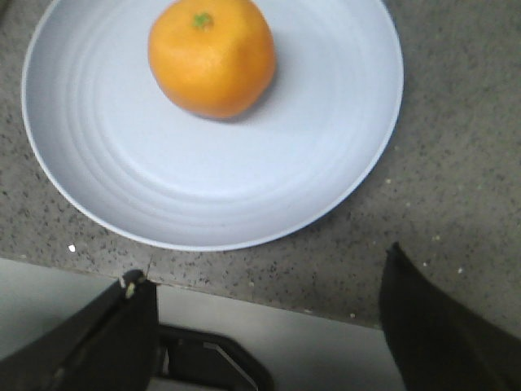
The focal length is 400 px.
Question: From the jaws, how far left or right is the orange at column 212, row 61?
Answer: It comes to 2.7 centimeters to the left.

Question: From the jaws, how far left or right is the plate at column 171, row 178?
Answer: It comes to 5.8 centimeters to the left.

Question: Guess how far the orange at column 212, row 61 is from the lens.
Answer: Approximately 20.7 centimeters.

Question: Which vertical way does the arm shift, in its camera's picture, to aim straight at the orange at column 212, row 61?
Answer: Go up to aim at the orange at column 212, row 61.

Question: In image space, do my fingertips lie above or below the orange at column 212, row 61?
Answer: The fingertips appear below the orange at column 212, row 61 in the frame.

